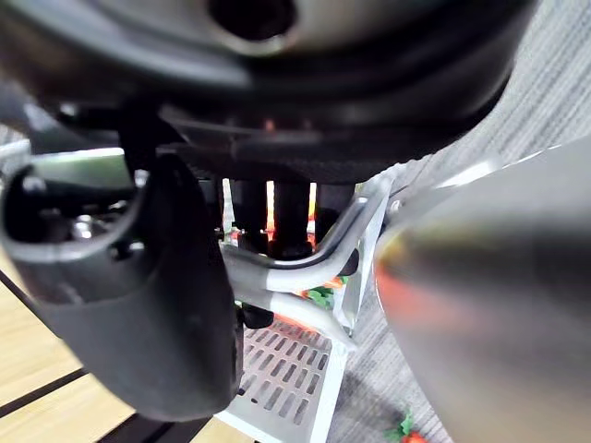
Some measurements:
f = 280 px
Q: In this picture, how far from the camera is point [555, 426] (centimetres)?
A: roughly 9.0cm
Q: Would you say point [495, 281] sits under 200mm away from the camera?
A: yes
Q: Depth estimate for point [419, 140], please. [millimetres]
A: roughly 58mm
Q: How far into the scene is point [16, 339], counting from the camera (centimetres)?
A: roughly 39.7cm
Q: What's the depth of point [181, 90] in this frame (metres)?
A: roughly 0.043m
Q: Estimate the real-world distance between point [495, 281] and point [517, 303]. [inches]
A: roughly 0.4in
